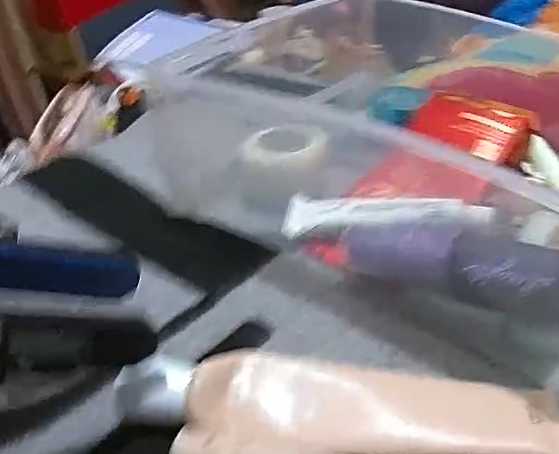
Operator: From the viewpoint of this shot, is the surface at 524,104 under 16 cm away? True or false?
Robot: false
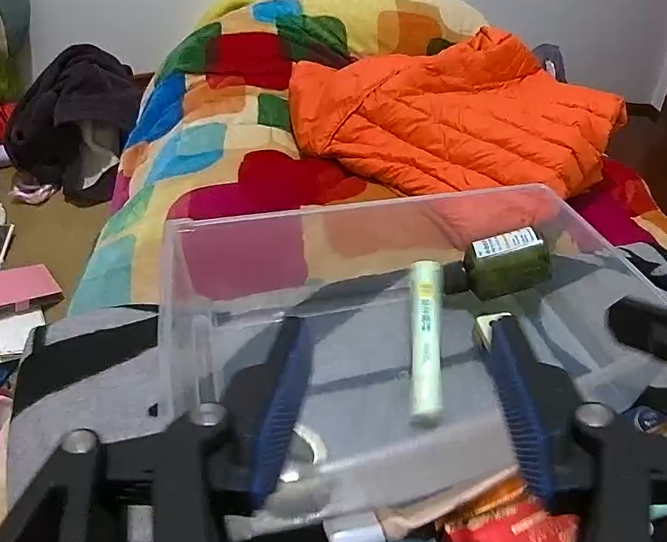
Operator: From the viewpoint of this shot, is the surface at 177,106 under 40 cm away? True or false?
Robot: false
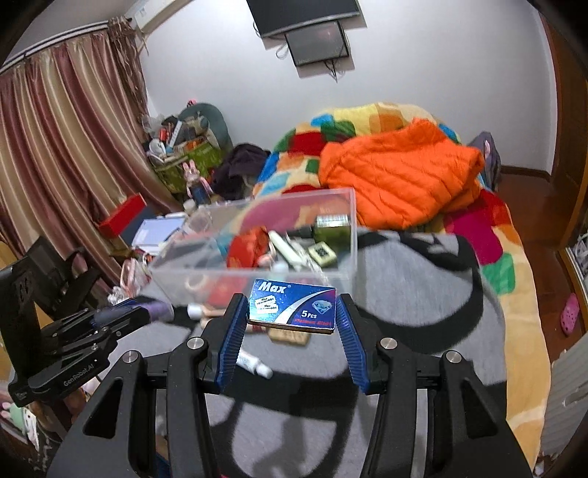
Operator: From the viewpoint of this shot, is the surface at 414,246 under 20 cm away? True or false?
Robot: false
